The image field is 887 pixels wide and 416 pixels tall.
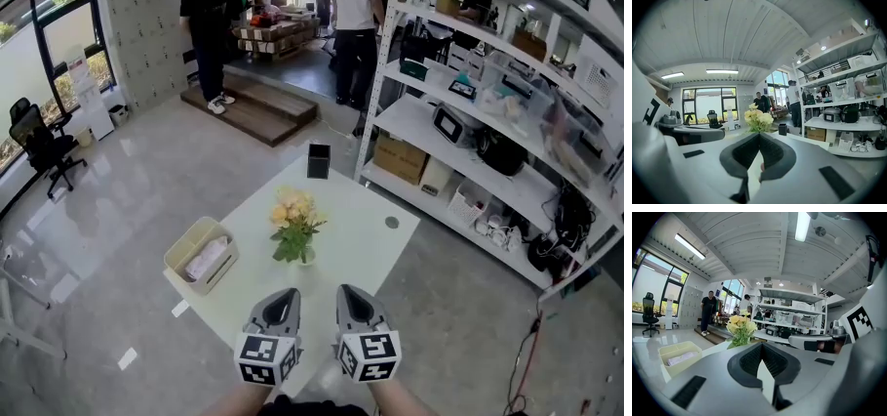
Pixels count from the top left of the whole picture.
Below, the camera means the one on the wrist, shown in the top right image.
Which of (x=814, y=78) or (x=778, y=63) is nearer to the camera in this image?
(x=814, y=78)

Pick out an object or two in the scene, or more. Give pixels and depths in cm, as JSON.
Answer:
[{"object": "flowers", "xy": [758, 118], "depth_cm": 27.1}]

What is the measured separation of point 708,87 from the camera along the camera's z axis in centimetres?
313.8

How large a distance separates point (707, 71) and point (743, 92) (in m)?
2.271

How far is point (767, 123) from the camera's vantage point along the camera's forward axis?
0.275m

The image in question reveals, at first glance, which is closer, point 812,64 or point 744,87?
point 812,64

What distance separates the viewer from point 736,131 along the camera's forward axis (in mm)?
2770

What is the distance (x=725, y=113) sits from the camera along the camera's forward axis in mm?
3463

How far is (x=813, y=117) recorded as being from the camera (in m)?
1.289

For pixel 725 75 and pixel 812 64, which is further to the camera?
pixel 725 75

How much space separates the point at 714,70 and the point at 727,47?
0.853m

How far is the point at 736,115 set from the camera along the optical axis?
375.6 cm

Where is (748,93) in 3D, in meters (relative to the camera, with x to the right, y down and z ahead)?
(-0.710, -0.499, 3.909)

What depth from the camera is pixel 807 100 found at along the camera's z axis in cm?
109.6

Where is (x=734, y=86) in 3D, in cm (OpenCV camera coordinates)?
(-160.0, -96.0, 381.7)

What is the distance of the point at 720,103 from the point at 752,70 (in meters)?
2.626

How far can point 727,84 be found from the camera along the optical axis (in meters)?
3.363

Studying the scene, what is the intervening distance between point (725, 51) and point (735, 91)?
8.210 ft
